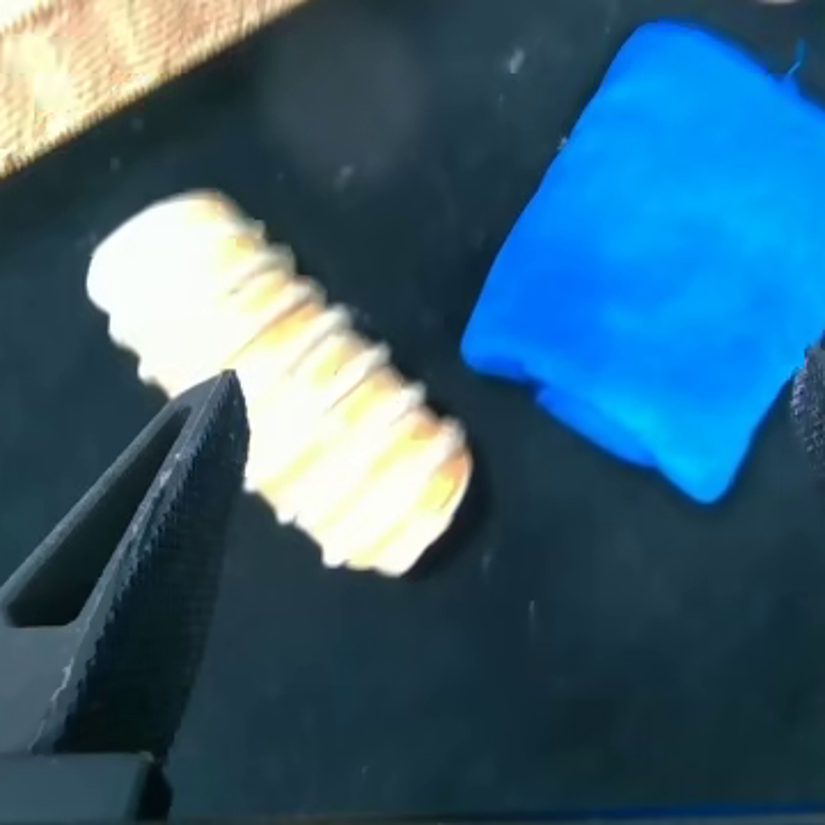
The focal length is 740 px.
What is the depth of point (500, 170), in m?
0.288
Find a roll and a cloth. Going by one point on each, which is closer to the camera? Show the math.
Roll: at (280, 413), depth ≈ 23.6 cm
Cloth: at (693, 230), depth ≈ 26.3 cm
Comparison: 23.6 < 26.3
Closer to the camera: roll
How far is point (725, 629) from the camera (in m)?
0.277
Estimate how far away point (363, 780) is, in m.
0.253
